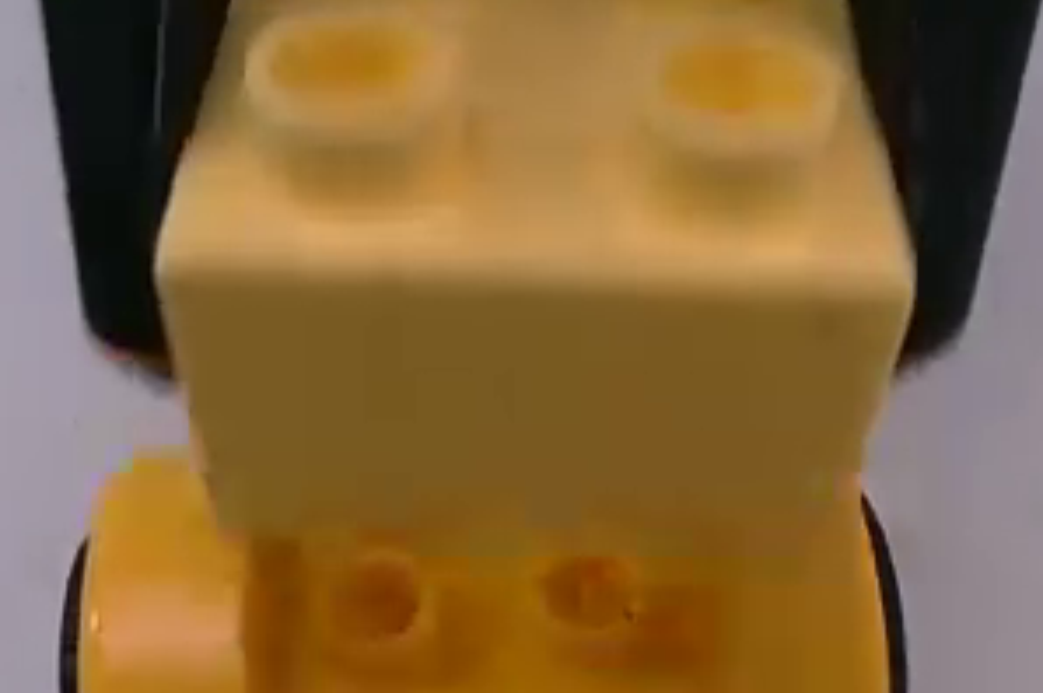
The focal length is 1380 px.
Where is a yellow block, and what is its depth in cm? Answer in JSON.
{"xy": [537, 236], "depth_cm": 6.1}
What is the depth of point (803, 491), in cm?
7.1
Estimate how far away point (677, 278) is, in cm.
6.0
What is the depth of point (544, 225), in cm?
6.1
